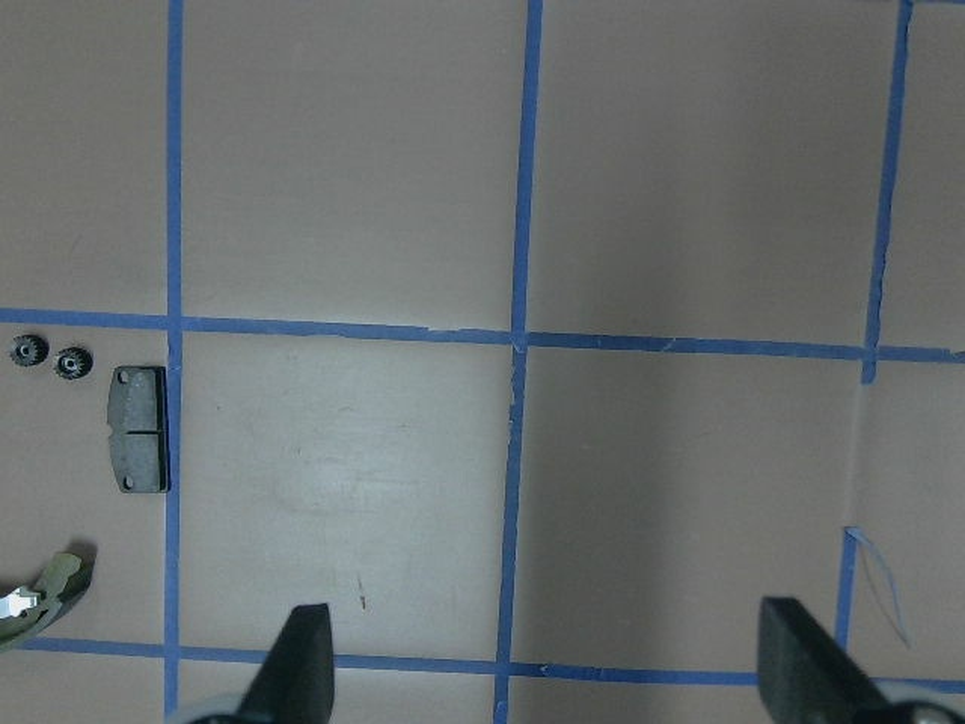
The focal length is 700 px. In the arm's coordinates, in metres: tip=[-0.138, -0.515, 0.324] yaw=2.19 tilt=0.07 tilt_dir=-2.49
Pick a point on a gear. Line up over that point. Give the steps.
Gear: pixel (71, 362)
Spot straight below the gripper: (509, 427)
Error right in the picture ≈ -0.305 m
Error up in the picture ≈ 0.051 m
Picture right, in the arm's axes = (cos(yaw), sin(yaw)) = (cos(2.19), sin(2.19)) = (-0.580, 0.814)
Picture up, in the arm's axes = (-sin(yaw), cos(yaw)) = (-0.814, -0.580)
Move = error right * picture right + error up * picture up = -0.305 * (-0.580, 0.814) + 0.051 * (-0.814, -0.580) = (0.135, -0.278) m
New position = tip + move = (-0.138, -0.515) + (0.135, -0.278) = (-0.003, -0.793) m
Length of the move = sqrt(0.135^2 + (-0.278)^2) = 0.309 m
Lined up before moving (within 0.02 m)? 0.309 >= 0.02, so no
